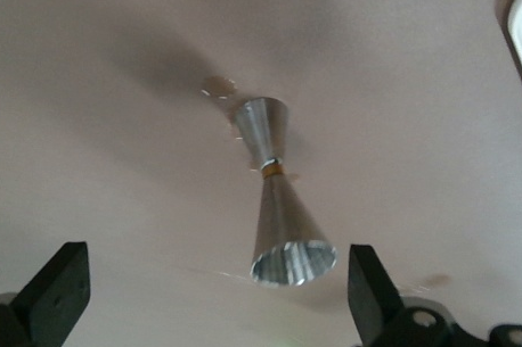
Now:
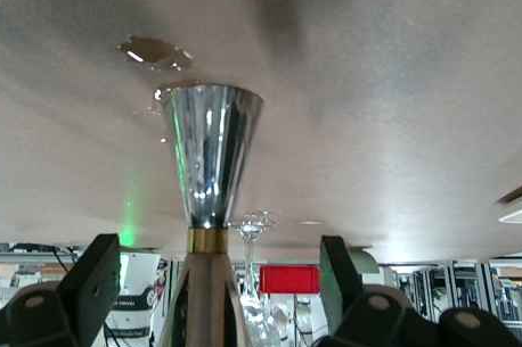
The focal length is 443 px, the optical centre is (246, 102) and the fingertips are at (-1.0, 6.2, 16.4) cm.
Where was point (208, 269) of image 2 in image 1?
[274, 186]
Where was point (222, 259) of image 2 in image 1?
[283, 182]
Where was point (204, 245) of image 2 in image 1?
[266, 173]
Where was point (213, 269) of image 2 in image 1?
[275, 186]
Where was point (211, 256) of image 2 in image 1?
[271, 177]
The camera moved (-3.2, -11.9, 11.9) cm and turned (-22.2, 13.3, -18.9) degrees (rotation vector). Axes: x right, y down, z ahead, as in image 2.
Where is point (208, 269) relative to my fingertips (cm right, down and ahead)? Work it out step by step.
In image 1: (274, 186)
Lens distortion: small
With the camera's turn undone = (274, 186) rotated by (22.2, -13.3, 18.9) degrees = (170, 2)
Shift in y = 2 - 269 = -267 px
Pixels from centre = 2 - 102 = -100 px
Depth = (focal length · move down - pixels from centre · move ahead) / shift = (443 · (-11.9) - (-100) · 11.9) / (-267) = (-5271.7 - (-1190)) / (-267) = -4081.7 / (-267) = 15.3 cm
Right of the camera = (x - centre x) · depth / focal length = (208 - 246) · 15.3 / 443 = -1.3 cm
Down from the camera = (y - centre y) · depth / focal length = (269 - 102) · 15.3 / 443 = 5.8 cm
From the fingertips = (right, down, depth) - fingertips = (-1.3, 5.8, 15.3) - (-1.0, 6.2, 16.4) = (-0.3, -0.4, -1.1) cm
Is that point where the fingertips would close? yes
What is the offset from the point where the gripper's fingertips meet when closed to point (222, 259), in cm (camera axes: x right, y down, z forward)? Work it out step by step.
In image 1: (283, 182)
Lens distortion: small
With the camera's turn undone = (283, 182) rotated by (22.2, -13.3, 18.9) degrees = (180, 1)
Shift in y = 1 - 259 = -258 px
Pixels from centre = 1 - 102 = -101 px
Depth = (focal length · move down - pixels from centre · move ahead) / shift = (443 · (-11.9) - (-101) · 11.9) / (-258) = (-5271.7 - (-1201.9)) / (-258) = -4069.8 / (-258) = 15.8 cm
Right of the camera = (x - centre x) · depth / focal length = (222 - 246) · 15.8 / 443 = -0.9 cm
Down from the camera = (y - centre y) · depth / focal length = (259 - 102) · 15.8 / 443 = 5.6 cm
From the fingertips = (right, down, depth) - fingertips = (-0.9, 5.6, 15.8) - (-1.0, 6.2, 16.4) = (0.1, -0.6, -0.6) cm
Is that point where the fingertips would close? yes
